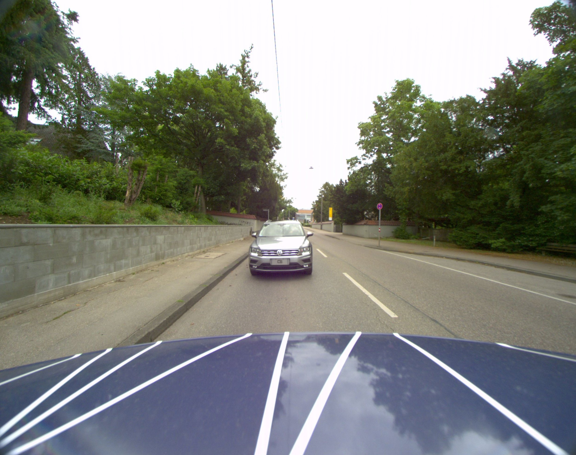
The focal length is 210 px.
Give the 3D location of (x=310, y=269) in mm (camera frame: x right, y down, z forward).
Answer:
(591, 1123, 5675)

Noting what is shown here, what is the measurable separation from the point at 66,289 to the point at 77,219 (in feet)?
9.23

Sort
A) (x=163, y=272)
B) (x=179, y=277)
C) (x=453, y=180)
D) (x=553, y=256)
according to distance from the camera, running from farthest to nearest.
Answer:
(x=453, y=180), (x=553, y=256), (x=163, y=272), (x=179, y=277)

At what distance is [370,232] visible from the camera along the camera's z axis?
23.3 meters

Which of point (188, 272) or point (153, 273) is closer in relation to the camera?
point (153, 273)

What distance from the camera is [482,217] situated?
1388 cm

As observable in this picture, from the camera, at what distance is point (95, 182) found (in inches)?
325

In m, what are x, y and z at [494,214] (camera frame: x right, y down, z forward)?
(12.60, -0.82, 13.01)

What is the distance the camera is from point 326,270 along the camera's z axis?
730cm

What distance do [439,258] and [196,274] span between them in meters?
11.1

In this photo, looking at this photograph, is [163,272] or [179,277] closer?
[179,277]

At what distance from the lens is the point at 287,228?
7250 mm

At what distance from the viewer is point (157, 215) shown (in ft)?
27.9

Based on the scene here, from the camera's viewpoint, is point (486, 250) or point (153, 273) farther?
point (486, 250)

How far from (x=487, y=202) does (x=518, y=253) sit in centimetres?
303

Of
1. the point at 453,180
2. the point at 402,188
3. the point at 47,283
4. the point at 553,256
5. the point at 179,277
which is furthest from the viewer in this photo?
the point at 402,188

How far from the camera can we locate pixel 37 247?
10.8 feet

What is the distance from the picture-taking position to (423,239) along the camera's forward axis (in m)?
22.0

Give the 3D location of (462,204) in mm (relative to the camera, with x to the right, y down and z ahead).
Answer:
(11363, -1485, 13825)

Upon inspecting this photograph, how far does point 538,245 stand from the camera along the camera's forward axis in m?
11.0

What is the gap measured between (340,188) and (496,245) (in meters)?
17.7

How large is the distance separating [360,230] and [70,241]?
2454 centimetres

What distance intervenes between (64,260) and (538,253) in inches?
740
